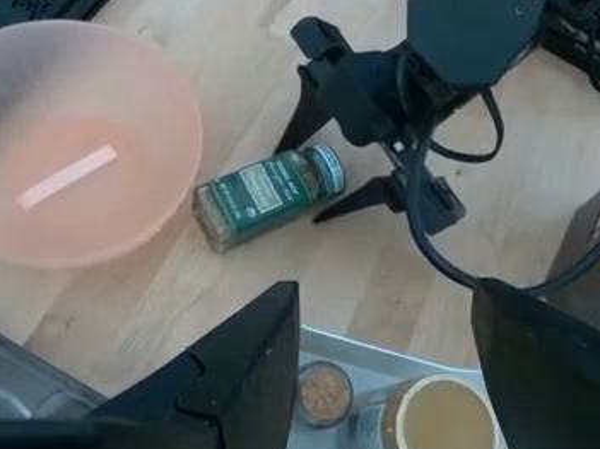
[INFO] the small jar seen at <264, 195> width, estimated: 4.6 cm
[INFO] d(the small jar seen at <264, 195>, the pink bowl seen at <50, 134>): 16.6 cm
[INFO] the small jar seen at <264, 195> longest dimension: 11.3 cm
[INFO] the pink bowl distance from lens: 40.3 cm
